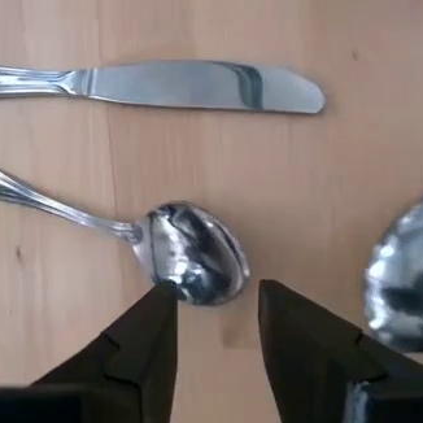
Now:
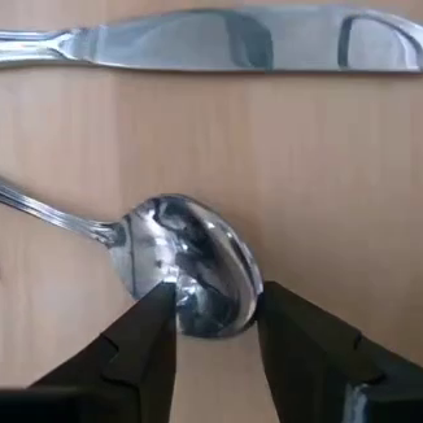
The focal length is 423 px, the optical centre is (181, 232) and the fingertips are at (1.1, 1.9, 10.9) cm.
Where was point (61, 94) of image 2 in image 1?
[65, 120]
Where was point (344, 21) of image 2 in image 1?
[262, 75]
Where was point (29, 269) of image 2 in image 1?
[46, 255]
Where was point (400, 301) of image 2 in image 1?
[328, 270]
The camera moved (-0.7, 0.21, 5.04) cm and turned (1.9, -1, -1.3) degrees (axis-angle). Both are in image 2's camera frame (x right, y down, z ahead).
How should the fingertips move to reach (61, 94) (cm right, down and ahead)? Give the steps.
Same point in image 1: (65, 120)
Lens distortion: small
With the camera's turn undone = (65, 120) rotated by (-1.9, 1, 1.3) degrees = (76, 133)
Shift in y = 133 - 94 = 39 px
Pixels from centre = 133 - 232 = -99 px
Depth = (focal length * move down - pixels from centre * move ahead) / shift = (423 * 0.21 - (-99) * 5.04) / 39 = (88.83 - (-498.96)) / 39 = 587.79 / 39 = 15.1 cm
Right of the camera = (x - centre x) * depth / focal length = (61 - 181) * 15.1 / 423 = -4.3 cm
Down from the camera = (y - centre y) * depth / focal length = (94 - 232) * 15.1 / 423 = -4.9 cm
From the fingertips = (right, down, depth) - fingertips = (-4.3, -4.9, 15.1) - (1.1, 1.9, 10.9) = (-5.4, -6.8, 4.2) cm
If I closed now, would that point be between the fingertips? no
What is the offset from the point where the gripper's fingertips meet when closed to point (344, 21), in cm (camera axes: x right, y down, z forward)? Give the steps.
Same point in image 1: (262, 75)
Lens distortion: small
With the camera's turn undone = (262, 75) rotated by (-1.9, 1, 1.3) degrees = (272, 92)
Shift in x = 272 - 344 = -72 px
Pixels from centre = 272 - 181 = 91 px
Depth = (focal length * move right - pixels from centre * move ahead) / shift = (423 * (-0.7) - 91 * 5.04) / (-72) = (-296.1 - 458.64) / (-72) = -754.74 / (-72) = 10.5 cm
Right of the camera = (x - centre x) * depth / focal length = (344 - 181) * 10.5 / 423 = 4.0 cm
Down from the camera = (y - centre y) * depth / focal length = (21 - 232) * 10.5 / 423 = -5.2 cm
From the fingertips = (right, down, depth) - fingertips = (4.0, -5.2, 10.5) - (1.1, 1.9, 10.9) = (2.9, -7.1, -0.4) cm
If I closed now, would that point be between the fingertips? no
